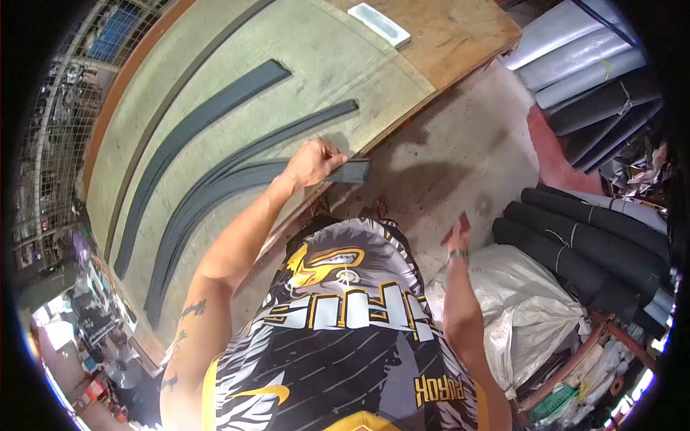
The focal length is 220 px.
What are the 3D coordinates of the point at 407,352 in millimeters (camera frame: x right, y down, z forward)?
(59, 128, 187)

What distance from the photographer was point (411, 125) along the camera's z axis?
1.22 meters

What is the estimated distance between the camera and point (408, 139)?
1.24 meters

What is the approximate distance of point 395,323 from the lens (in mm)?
219

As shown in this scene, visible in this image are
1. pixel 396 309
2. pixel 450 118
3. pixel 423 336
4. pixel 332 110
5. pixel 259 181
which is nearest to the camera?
pixel 423 336

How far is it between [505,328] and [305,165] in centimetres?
96.6

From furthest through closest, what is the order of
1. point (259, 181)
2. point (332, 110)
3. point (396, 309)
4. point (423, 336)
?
1. point (259, 181)
2. point (332, 110)
3. point (396, 309)
4. point (423, 336)

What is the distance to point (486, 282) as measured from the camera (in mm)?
897

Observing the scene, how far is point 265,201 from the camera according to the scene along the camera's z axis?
1.142ft

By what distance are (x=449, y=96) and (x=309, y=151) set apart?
1.28 meters

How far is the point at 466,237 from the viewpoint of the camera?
1.928ft

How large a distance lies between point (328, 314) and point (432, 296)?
1134mm

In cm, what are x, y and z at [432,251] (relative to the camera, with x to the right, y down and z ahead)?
(55.9, 18.1, 138.5)

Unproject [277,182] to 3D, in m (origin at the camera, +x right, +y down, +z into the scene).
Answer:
(-0.121, -0.071, 0.364)

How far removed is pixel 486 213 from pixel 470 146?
460 millimetres

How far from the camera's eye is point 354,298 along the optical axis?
245 mm

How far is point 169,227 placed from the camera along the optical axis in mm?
504

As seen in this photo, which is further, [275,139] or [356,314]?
[275,139]

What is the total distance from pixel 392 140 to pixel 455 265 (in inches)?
36.56

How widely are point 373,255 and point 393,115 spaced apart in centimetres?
32.6

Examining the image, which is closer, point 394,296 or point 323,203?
point 394,296

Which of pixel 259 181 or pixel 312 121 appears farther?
pixel 259 181

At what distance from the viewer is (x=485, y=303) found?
863 millimetres
